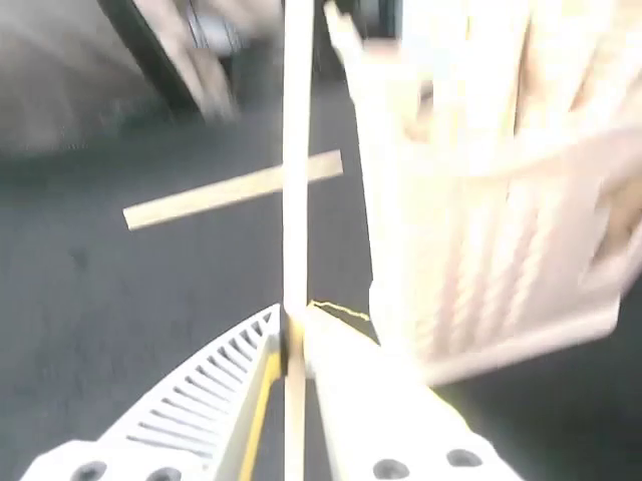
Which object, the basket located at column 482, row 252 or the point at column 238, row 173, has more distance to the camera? the point at column 238, row 173
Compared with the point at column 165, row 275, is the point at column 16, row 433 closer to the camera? yes
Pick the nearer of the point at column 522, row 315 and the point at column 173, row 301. the point at column 522, row 315
